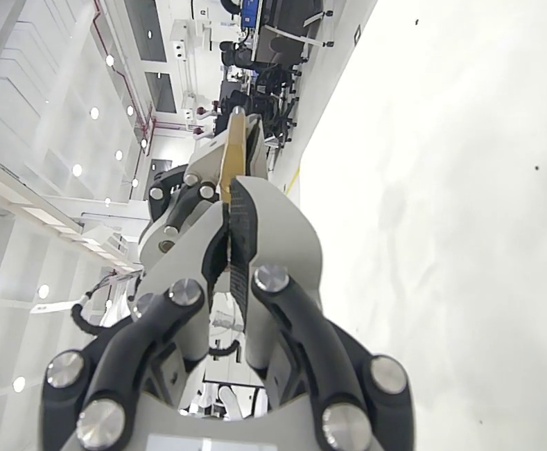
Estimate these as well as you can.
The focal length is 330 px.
quick q: the surface at (x=97, y=219) farther from cam than the surface at (x=254, y=355)? Answer yes or no. Answer: Yes
What is the distance between the surface at (x=399, y=402) and the surface at (x=254, y=355), measured point to point? Reply in plain English. Answer: The estimated distance from the surface at (x=254, y=355) to the surface at (x=399, y=402) is 38 millimetres.
Distance between the surface at (x=269, y=235) and the surface at (x=47, y=62) please
Reply in plain English. Answer: In the real scene, the surface at (x=269, y=235) and the surface at (x=47, y=62) are separated by 4838 millimetres, point to point.
How far does the camera sit from the surface at (x=269, y=235)? Reply in plain English. Answer: The z-distance from the camera to the surface at (x=269, y=235) is 101 millimetres.
Which is the closer of the two, the surface at (x=491, y=343) or the surface at (x=399, y=402)? Reply in plain English. Answer: Comparing the surface at (x=491, y=343) with the surface at (x=399, y=402), the nearer to the camera is the surface at (x=399, y=402).
Work out how much farther the surface at (x=47, y=62) lies from the camera than the surface at (x=139, y=306) does. Reply in plain English. Answer: Subtracting the depth of the surface at (x=139, y=306) from that of the surface at (x=47, y=62) gives 3421 millimetres.
Give me the direct distance from the surface at (x=97, y=219) to the surface at (x=139, y=306). Reply in plain English. Answer: In the real scene, the surface at (x=97, y=219) and the surface at (x=139, y=306) are separated by 5332 millimetres, point to point.
